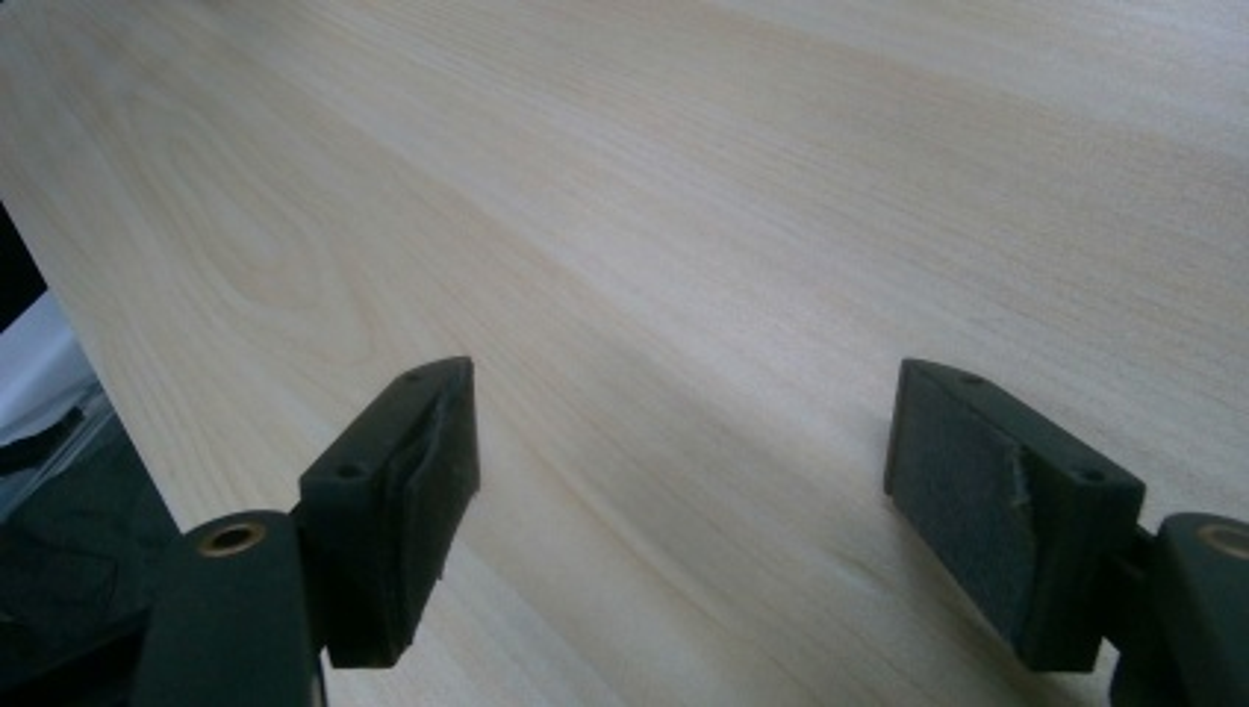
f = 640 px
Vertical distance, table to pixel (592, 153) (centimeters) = 0
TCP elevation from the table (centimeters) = 2
